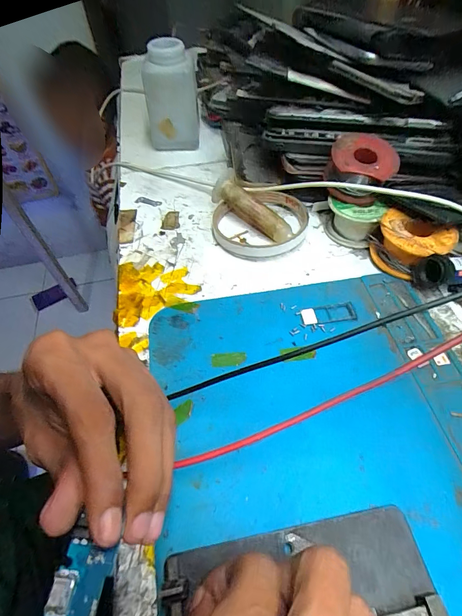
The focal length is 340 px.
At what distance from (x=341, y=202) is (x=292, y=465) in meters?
0.209

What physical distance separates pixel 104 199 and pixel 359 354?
0.833 metres

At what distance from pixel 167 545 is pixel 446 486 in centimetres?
14.6

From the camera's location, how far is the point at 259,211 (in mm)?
293

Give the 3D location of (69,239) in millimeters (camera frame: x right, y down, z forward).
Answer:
(-748, -317, 1588)

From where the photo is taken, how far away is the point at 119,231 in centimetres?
31.6

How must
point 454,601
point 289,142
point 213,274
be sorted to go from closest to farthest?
point 454,601, point 213,274, point 289,142

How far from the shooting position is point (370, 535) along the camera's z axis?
166mm

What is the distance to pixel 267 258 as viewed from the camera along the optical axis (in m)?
0.282

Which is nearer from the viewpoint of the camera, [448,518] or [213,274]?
[448,518]

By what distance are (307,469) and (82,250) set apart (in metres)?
1.662

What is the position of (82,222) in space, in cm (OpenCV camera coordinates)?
(-66.7, -38.4, 154.2)

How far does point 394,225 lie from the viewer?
25.7cm

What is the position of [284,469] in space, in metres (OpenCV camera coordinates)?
(0.029, 0.088, 0.187)

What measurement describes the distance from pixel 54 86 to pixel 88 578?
929 mm

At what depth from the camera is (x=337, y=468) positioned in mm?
188

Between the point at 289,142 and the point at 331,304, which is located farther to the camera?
the point at 289,142

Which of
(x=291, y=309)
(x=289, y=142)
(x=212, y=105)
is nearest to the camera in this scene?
(x=291, y=309)

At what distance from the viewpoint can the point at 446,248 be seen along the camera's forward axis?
246mm

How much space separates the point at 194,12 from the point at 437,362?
2.152 ft

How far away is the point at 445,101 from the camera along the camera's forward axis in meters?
0.259

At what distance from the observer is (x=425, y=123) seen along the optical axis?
0.904 feet

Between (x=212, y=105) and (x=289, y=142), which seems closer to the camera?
(x=289, y=142)
